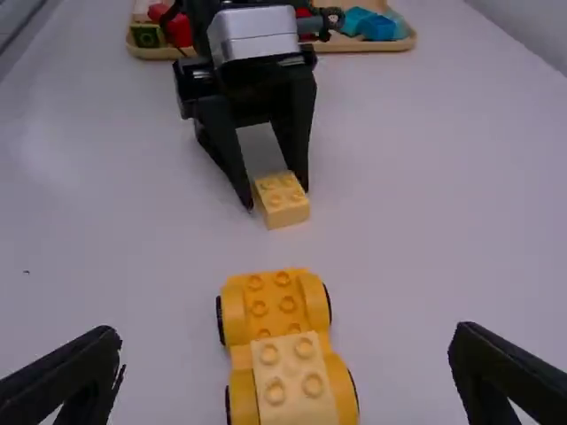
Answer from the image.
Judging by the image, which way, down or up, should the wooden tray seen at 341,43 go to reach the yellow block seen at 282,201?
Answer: down
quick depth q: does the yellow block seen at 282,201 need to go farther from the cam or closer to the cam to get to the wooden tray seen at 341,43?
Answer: farther
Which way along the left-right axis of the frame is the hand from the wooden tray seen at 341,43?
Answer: left
